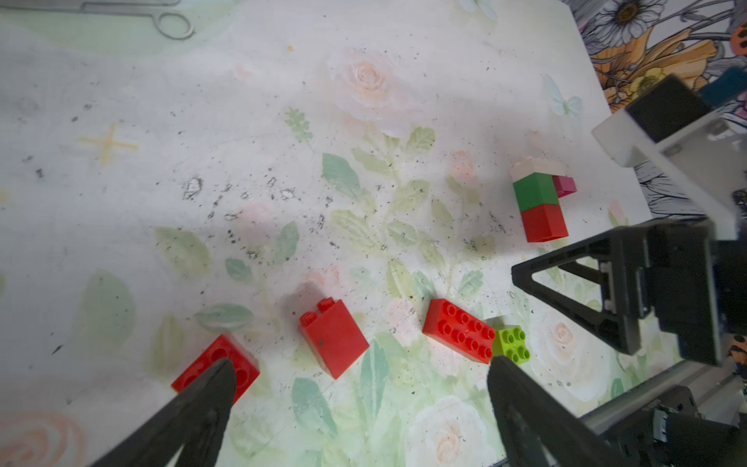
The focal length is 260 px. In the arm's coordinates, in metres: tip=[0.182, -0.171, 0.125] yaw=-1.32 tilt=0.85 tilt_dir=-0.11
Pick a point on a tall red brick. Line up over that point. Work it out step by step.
Tall red brick: pixel (333, 343)
Spot straight below the gripper: (315, 348)
Offset right in the picture ~ 0.012 m
Offset up in the picture ~ 0.002 m
Picture right, in the arm's axes = (cos(yaw), sin(yaw)) = (cos(-1.32), sin(-1.32)) = (0.248, -0.969)
Picture up, in the arm's axes = (-sin(yaw), cos(yaw)) = (0.969, 0.248)
Move = offset right * picture right + offset up * picture up = 0.012 * (0.248, -0.969) + 0.002 * (0.969, 0.248) = (0.005, -0.011) m
New position = tip + move = (0.182, -0.171) + (0.005, -0.011) = (0.187, -0.182) m
Length of the move = sqrt(0.005**2 + (-0.011)**2) = 0.012 m
Already lined up (within 0.02 m)? 0.012 < 0.02, so yes
